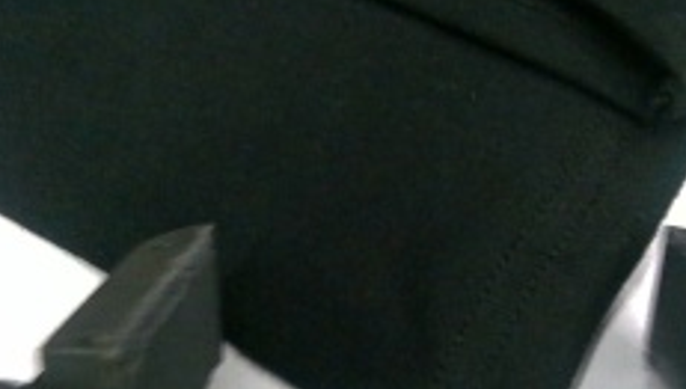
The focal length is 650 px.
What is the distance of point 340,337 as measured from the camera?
10.4 centimetres

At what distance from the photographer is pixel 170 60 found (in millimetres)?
131

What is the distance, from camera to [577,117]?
0.391 ft

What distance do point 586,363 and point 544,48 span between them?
0.060 m

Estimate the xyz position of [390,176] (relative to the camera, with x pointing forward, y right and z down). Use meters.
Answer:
(0.116, 0.009, -0.003)

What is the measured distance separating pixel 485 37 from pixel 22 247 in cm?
9.5

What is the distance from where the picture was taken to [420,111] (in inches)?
4.82

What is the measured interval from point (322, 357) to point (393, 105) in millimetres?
50

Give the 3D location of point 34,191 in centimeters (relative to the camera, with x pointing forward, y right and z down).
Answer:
(12.1, -5.6, 0.0)

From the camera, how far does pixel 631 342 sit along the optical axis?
0.331 ft

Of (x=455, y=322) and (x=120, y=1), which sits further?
(x=120, y=1)

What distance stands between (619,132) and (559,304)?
0.119 feet

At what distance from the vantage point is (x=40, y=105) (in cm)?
12.8

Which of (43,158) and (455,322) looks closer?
(455,322)

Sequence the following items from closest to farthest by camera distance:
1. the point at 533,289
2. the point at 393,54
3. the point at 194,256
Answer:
the point at 194,256 < the point at 533,289 < the point at 393,54

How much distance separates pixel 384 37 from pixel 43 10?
71 millimetres

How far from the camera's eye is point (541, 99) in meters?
0.121

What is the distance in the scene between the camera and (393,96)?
125 mm

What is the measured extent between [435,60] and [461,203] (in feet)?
0.103

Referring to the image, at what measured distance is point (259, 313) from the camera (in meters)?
0.107

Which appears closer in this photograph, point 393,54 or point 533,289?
point 533,289

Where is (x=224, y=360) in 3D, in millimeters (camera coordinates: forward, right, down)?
(105, -19, 27)

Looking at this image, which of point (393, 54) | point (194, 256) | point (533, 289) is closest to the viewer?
point (194, 256)
